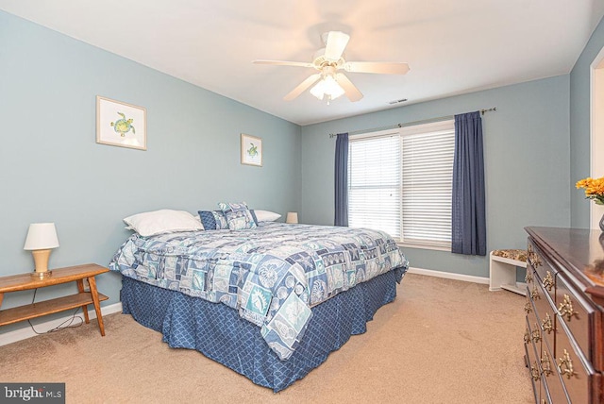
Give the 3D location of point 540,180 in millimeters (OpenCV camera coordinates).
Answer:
(2962, -264, 3586)

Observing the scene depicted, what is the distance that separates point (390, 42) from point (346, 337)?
8.73 feet

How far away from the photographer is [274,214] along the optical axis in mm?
4316

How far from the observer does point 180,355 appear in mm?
2135

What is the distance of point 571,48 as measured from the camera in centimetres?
284

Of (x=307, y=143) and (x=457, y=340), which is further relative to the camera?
(x=307, y=143)

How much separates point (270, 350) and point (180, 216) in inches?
74.8

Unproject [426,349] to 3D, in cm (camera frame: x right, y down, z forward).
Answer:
(95, 113, 221)

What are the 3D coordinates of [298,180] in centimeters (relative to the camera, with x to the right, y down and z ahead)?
(-6, -42, 565)

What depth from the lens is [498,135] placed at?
3.83 meters

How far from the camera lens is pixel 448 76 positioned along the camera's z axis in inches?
137

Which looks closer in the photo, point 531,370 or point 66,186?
point 531,370

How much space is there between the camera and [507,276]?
3666mm

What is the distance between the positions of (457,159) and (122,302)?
4.48 meters

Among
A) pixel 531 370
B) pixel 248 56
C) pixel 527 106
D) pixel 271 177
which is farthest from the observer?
pixel 271 177

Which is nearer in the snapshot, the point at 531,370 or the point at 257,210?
the point at 531,370

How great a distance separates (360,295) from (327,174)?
3172mm

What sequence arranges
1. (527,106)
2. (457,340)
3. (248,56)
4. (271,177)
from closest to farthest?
(457,340) < (248,56) < (527,106) < (271,177)

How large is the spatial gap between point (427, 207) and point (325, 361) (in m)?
3.10

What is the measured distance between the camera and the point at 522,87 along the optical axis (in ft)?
12.0

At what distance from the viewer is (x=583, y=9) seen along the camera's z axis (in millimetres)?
2248

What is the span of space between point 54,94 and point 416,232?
15.4ft

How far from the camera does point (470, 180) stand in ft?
13.0
